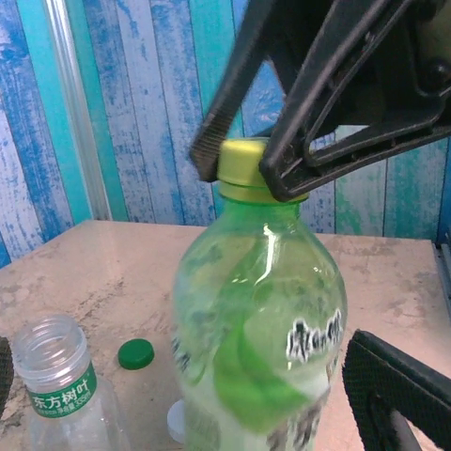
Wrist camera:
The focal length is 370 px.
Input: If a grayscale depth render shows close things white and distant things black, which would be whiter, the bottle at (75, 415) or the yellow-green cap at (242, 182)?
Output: The yellow-green cap
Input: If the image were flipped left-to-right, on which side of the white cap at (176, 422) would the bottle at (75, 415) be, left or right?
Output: Right
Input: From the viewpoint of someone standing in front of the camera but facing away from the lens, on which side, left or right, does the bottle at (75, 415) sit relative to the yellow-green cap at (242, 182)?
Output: Left
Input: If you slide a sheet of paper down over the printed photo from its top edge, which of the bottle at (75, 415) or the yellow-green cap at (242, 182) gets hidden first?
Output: The yellow-green cap
